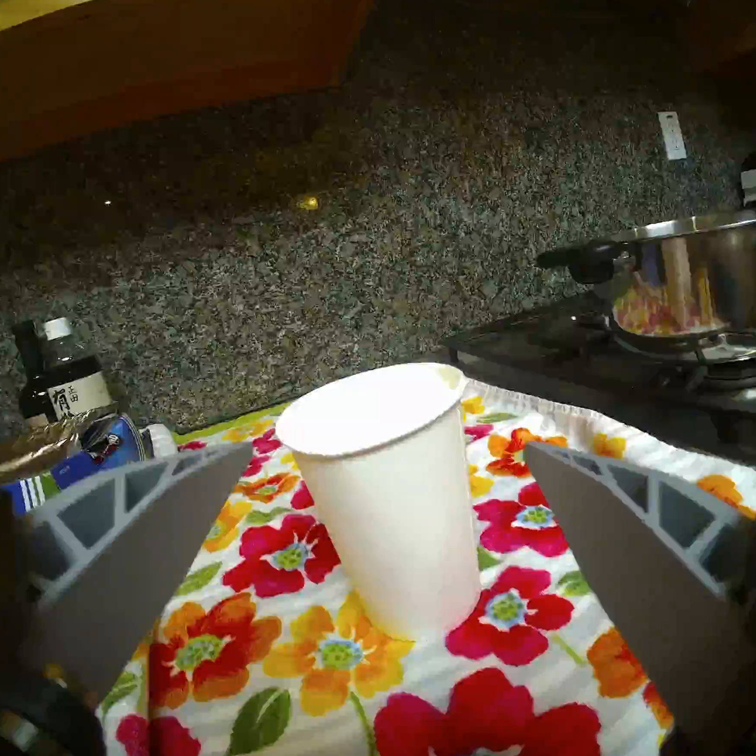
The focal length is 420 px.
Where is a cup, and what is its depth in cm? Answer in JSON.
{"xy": [390, 502], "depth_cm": 14.9}
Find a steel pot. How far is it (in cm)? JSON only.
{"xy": [713, 277], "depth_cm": 27.7}
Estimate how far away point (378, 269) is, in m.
0.676
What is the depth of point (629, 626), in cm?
6.8
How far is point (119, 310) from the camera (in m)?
0.563
